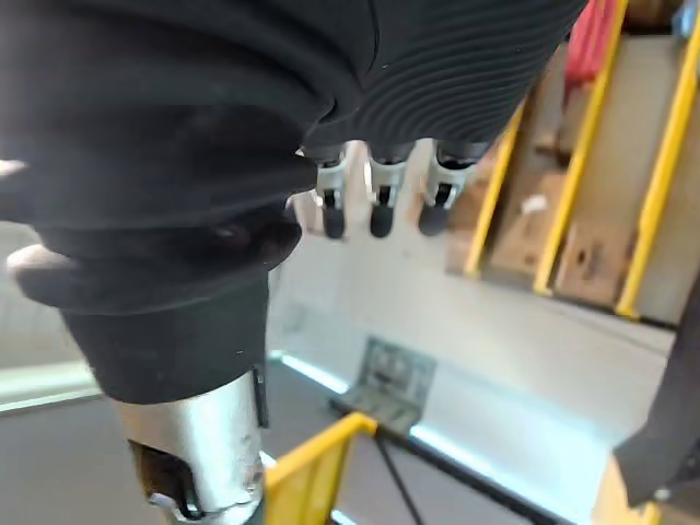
Work out which of the spot at (563, 35) and the spot at (322, 156) is closer to the camera.
Answer:
Pretty sure it's the spot at (563, 35).
What is the distance between the camera and the spot at (198, 339)?
Answer:
That's 7.0cm.
Based on this photo, what's the distance between the spot at (563, 35) and the spot at (161, 69)?
Answer:
Roughly 8.2cm.
Which is closer to where the photo was taken from, the spot at (377, 228) or the spot at (451, 189)?
Answer:
The spot at (451, 189) is nearer the lens.
